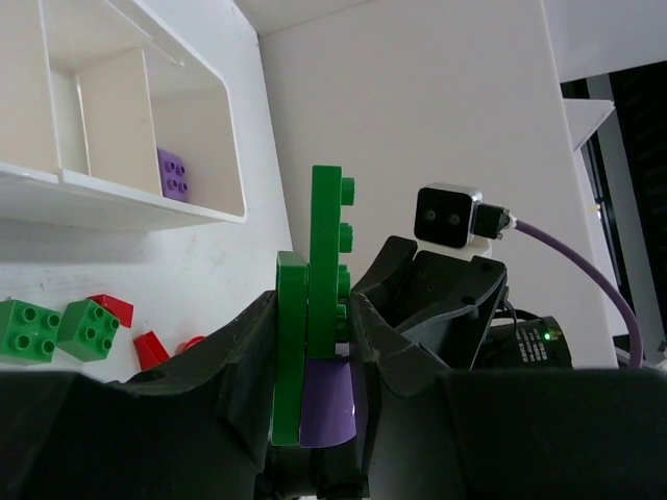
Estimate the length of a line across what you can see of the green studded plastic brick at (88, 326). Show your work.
Physical span ≈ 3.6 cm
Opposite edges: (76, 356), (98, 305)
Span in pixels = √((98 − 76)² + (356 − 305)²) = 56 px
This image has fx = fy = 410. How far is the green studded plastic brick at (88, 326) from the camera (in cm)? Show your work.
Depth = focal length × physical span / span in pixels = 410 × 3.6 / 56 = 26.4 cm
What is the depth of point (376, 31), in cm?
80.9
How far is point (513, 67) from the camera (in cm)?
74.8
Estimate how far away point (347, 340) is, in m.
0.132
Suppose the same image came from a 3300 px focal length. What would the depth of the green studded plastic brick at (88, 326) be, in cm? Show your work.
Depth = focal length × physical span / span in pixels = 3300 × 3.6 / 56 = 212.1 cm
